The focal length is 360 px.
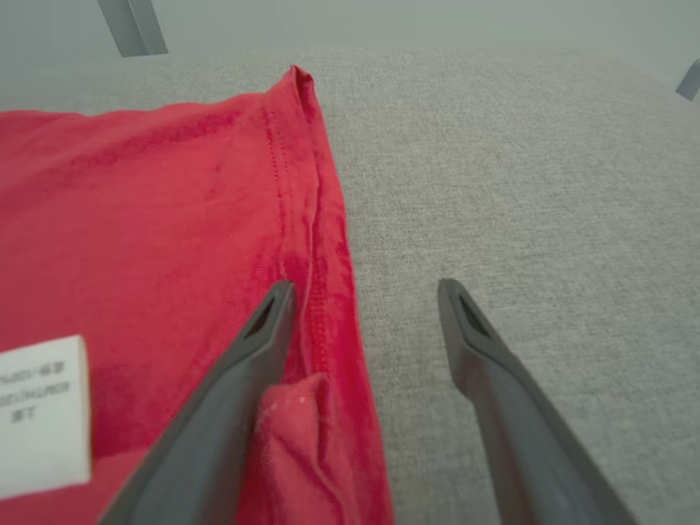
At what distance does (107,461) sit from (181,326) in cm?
4.0

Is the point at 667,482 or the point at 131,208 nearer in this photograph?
the point at 667,482

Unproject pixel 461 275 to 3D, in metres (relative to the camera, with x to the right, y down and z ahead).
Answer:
(0.040, 0.005, 0.127)

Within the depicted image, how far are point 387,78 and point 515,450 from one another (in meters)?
0.230

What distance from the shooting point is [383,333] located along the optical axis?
0.112 m

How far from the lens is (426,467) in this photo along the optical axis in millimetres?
90

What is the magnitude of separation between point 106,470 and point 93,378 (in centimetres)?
3.0

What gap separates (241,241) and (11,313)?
7.5 centimetres

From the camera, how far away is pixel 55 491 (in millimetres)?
75

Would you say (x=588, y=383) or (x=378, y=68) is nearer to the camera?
(x=588, y=383)

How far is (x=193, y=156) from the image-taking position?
162mm

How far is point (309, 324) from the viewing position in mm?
111

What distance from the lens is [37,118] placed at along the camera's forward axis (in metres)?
0.171

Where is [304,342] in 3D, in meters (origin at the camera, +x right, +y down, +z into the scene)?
(-0.013, 0.024, 0.107)

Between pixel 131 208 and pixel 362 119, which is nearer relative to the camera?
pixel 131 208

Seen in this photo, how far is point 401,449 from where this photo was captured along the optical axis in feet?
0.303

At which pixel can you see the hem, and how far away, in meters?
(313, 183), 0.147 meters

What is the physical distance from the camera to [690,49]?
616 mm
